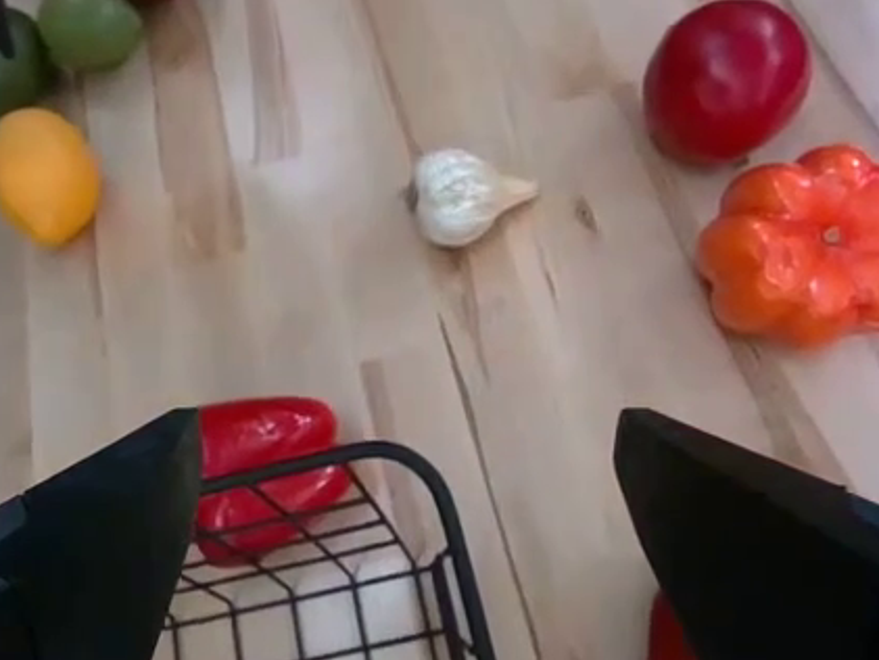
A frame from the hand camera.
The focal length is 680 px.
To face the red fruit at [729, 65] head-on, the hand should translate 15 centimeters right and 6 centimeters up.
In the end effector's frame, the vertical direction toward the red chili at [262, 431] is down.
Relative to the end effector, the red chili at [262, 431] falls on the left.
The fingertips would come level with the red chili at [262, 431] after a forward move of 15 centimeters.
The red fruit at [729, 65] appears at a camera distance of 29 centimeters.
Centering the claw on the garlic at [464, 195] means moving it 4 centimeters right and 0 centimeters up.
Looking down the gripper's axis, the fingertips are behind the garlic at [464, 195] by 22 centimeters.
